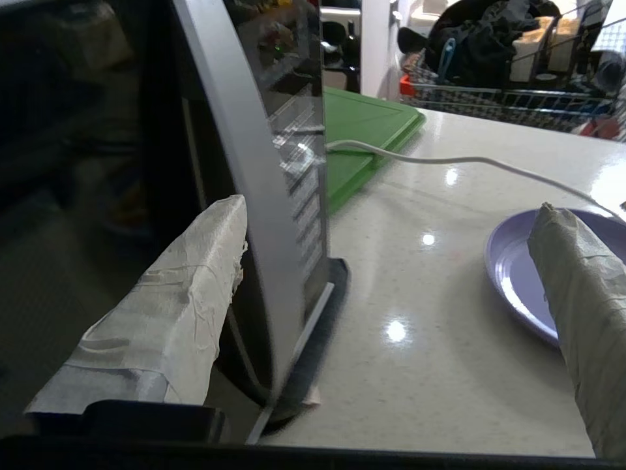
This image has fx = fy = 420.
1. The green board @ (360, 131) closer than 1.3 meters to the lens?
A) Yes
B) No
A)
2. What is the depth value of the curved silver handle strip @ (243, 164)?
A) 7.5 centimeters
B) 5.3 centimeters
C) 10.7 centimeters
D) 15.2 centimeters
D)
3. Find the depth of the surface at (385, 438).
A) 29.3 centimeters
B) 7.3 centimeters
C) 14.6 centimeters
A)
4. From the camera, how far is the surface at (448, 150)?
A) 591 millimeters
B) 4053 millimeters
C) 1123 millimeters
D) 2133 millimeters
A)
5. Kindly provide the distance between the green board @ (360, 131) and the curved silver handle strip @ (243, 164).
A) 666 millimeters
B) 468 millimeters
B)
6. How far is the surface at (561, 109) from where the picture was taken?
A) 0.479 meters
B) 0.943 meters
B)
